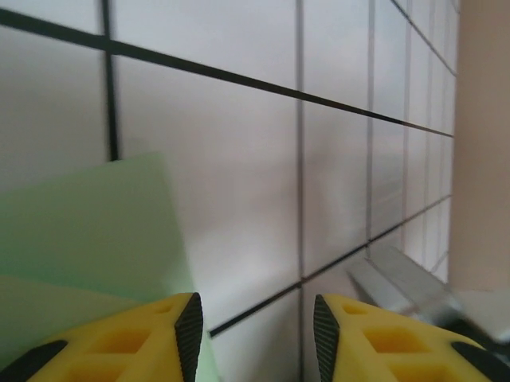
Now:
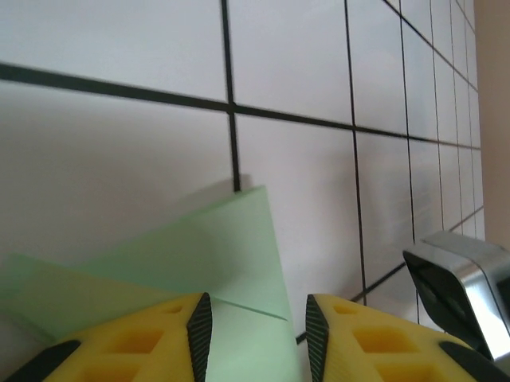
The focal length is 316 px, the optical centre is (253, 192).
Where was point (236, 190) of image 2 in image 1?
[113, 158]
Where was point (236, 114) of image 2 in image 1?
[115, 57]
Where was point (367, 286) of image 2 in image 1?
[306, 275]
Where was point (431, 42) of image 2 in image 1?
[407, 13]
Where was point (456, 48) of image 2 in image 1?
[435, 26]
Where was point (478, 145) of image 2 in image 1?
[451, 132]
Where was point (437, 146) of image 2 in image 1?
[405, 128]
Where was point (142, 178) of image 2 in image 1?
out of view
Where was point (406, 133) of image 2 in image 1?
[368, 110]
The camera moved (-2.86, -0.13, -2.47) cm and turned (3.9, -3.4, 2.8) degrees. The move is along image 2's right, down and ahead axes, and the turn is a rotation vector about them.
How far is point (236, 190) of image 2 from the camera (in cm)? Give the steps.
Same point in image 1: (113, 158)
Lens distortion: small
Without the rotation = (113, 158) rotated by (-3.9, 3.4, -2.8) degrees = (134, 186)
Disparity in x = 134 − 236 = -102 px
Pixels from centre = 134 − 253 = -119 px
Depth = (focal length × move right − pixels from centre × move ahead) ÷ disparity = (316 × (-2.86) − (-119) × (-2.47)) ÷ (-102) = (-903.76 − 293.93) ÷ (-102) = -1197.69 ÷ (-102) = 11.7 cm
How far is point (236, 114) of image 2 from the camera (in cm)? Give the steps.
Same point in image 1: (115, 57)
Lens distortion: small
Without the rotation = (115, 57) rotated by (-3.9, 3.4, -2.8) degrees = (134, 91)
Disparity in x = 134 − 236 = -102 px
Pixels from centre = 134 − 253 = -119 px
Depth = (focal length × move right − pixels from centre × move ahead) ÷ disparity = (316 × (-2.86) − (-119) × (-2.47)) ÷ (-102) = (-903.76 − 293.93) ÷ (-102) = -1197.69 ÷ (-102) = 11.7 cm
